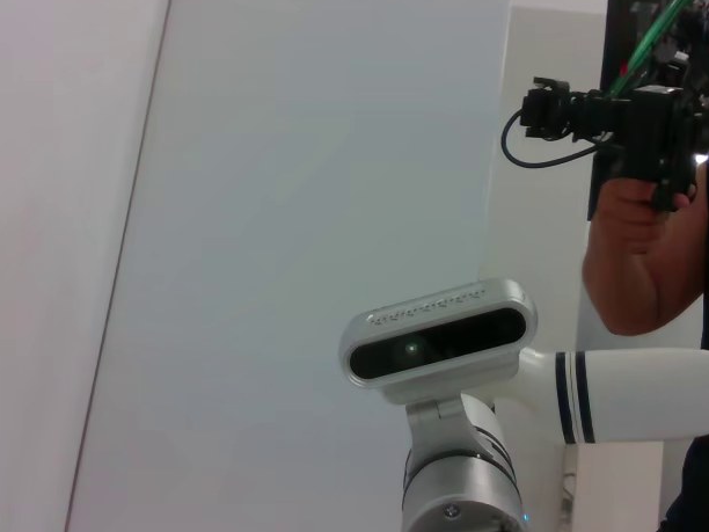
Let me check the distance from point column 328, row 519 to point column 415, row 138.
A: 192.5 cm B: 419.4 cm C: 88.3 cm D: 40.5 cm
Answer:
D
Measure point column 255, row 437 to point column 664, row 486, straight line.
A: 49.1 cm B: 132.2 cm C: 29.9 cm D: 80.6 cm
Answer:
B
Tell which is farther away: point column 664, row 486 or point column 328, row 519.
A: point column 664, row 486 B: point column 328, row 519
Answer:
A
